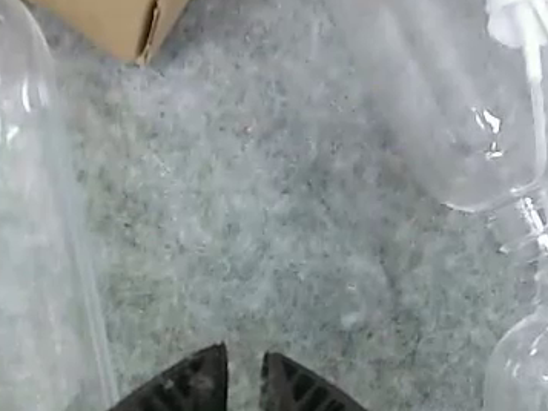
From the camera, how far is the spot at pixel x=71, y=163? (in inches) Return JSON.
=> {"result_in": 6.3}
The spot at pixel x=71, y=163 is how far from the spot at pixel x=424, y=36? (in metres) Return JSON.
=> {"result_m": 0.103}
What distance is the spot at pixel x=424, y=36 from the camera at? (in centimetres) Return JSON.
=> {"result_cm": 19.7}
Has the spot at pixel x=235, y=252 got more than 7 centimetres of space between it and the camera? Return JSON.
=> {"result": true}
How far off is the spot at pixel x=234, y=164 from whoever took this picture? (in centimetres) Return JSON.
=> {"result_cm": 17.0}
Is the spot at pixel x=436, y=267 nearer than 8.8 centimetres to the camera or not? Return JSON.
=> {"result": false}
